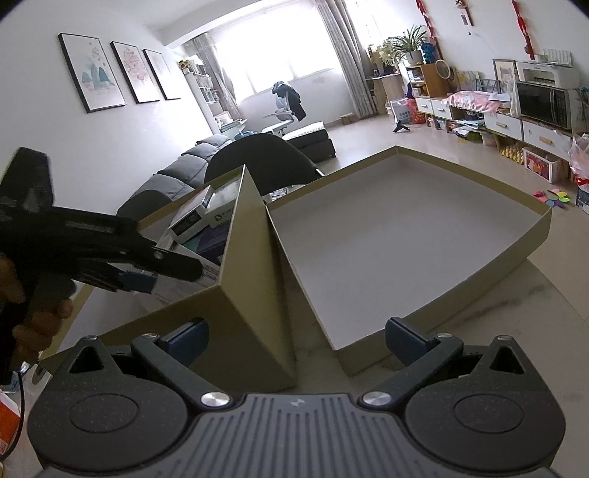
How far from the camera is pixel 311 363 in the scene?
21.8cm

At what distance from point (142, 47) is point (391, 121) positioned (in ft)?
11.266

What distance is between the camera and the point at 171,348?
0.287 ft

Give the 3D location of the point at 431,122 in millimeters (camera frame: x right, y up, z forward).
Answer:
(1629, 1583, 2777)

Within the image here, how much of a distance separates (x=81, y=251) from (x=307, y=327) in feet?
0.653

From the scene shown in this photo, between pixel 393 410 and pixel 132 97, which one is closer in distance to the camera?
pixel 393 410

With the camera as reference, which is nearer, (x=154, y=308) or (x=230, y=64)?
(x=154, y=308)

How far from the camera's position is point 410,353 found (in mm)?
95

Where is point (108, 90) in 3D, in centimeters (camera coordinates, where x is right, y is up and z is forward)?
(-132.2, 114.8, 133.4)

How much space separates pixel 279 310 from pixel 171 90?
3256mm

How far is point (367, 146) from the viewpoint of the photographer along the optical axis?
2974mm

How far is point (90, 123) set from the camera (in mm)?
1157

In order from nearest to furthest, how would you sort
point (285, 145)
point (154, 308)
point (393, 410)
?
1. point (393, 410)
2. point (154, 308)
3. point (285, 145)

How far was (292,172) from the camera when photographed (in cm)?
100.7

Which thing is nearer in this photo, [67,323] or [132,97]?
[67,323]

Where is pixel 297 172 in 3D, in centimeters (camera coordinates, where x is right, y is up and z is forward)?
(0.1, 30.2, 100.2)

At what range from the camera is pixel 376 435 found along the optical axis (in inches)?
1.71

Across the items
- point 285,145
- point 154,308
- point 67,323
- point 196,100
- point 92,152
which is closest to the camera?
point 67,323

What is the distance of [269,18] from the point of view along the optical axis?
3274 millimetres

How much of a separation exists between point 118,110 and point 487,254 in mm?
2176

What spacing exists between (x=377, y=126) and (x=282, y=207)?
3.795 metres

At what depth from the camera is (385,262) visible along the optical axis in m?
0.276

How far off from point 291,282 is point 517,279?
0.237 meters
